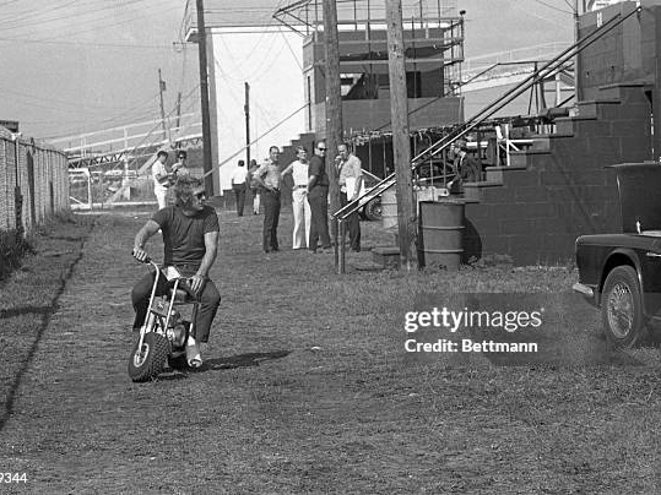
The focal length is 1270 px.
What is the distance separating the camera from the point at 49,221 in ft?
102

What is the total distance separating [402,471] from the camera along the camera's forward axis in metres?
6.94

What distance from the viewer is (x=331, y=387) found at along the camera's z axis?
9.67 metres

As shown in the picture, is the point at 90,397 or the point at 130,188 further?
the point at 130,188

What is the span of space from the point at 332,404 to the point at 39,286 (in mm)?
9120

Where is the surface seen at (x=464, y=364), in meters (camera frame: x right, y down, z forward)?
(1.06, 0.93, 10.10)

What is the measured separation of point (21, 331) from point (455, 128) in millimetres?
11856

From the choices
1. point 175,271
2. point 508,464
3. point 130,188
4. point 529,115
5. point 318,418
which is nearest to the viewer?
point 508,464

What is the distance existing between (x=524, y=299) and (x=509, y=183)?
8248mm

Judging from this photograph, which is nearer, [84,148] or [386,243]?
[386,243]

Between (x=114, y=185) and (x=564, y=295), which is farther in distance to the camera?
(x=114, y=185)

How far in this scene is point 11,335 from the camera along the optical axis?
1261 centimetres

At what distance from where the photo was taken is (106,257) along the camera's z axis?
22850mm

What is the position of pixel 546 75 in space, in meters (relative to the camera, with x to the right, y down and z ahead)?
(3.40, -2.71, 20.08)

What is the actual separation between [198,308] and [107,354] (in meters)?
1.61

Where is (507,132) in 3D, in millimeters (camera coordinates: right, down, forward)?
(3051, -1981, 22020)

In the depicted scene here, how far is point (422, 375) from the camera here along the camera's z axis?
9911 millimetres

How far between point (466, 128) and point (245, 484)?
13718mm

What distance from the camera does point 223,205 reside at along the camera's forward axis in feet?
148

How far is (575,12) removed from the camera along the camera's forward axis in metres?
21.3

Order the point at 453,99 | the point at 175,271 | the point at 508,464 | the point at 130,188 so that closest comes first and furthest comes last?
the point at 508,464 → the point at 175,271 → the point at 453,99 → the point at 130,188

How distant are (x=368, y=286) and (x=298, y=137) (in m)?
31.0

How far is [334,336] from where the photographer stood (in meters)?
12.4
